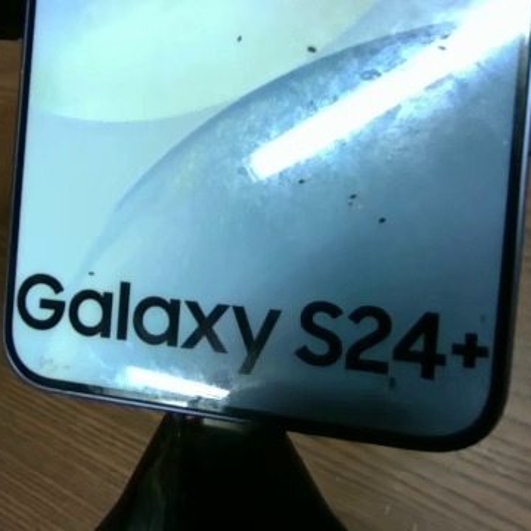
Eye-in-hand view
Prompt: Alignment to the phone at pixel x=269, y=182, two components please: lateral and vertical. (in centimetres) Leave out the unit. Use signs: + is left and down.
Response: [-0.5, -5.4]

